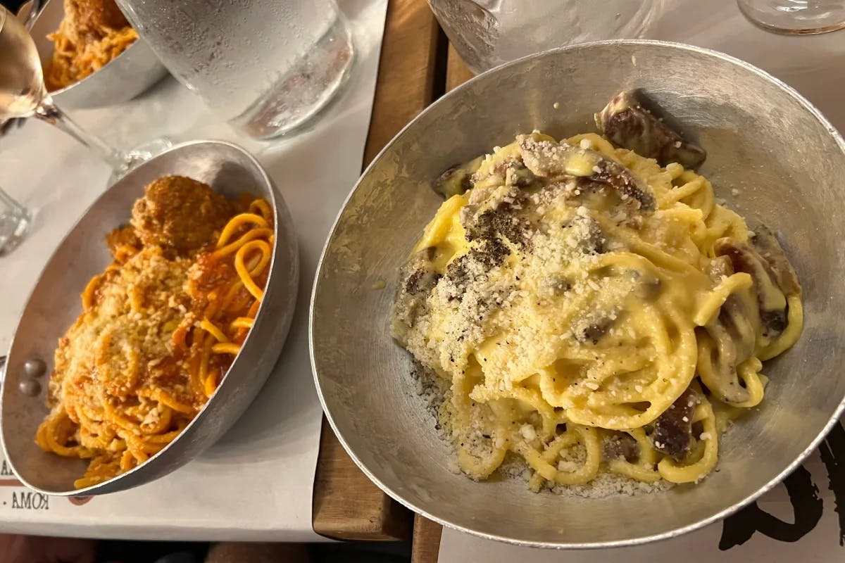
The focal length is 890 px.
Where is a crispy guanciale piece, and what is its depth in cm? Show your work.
Pixel: (646, 132)
Opposite edges: (601, 110), (700, 164)
Span in pixels = sqrt((700 - 601)^2 + (164 - 110)^2) = 113 px
True span: about 4.0 cm
Distance = focal length * true span / span in pixels = 890 * 4.0 / 113 = 31.5 cm
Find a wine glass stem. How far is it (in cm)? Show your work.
Pixel: (79, 134)
Opposite edges: (39, 105), (125, 165)
Span in pixels = sqrt((125 - 39)^2 + (165 - 105)^2) = 105 px
True span: about 5.5 cm
Distance = focal length * true span / span in pixels = 890 * 5.5 / 105 = 46.6 cm
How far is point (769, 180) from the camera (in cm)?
30.3
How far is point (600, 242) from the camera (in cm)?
28.7
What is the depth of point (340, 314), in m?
0.329
